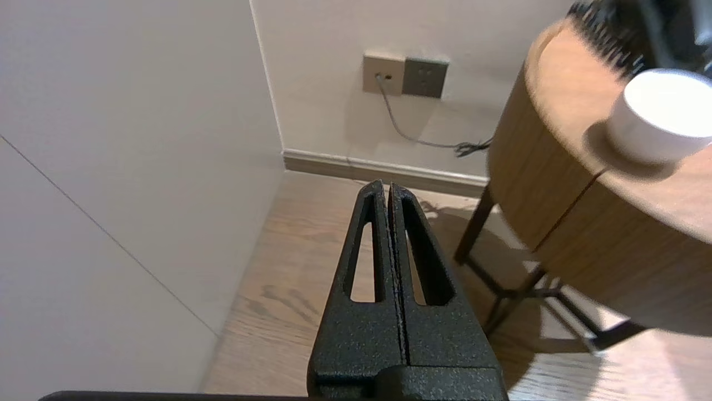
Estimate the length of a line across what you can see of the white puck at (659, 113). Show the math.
Physical span ≈ 8.5 cm
Endpoints: (659, 68), (659, 163)
Apparent span = 163 - 68 = 95 px
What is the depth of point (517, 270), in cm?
87.9
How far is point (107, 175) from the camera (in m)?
0.425
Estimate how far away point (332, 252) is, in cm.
91.3
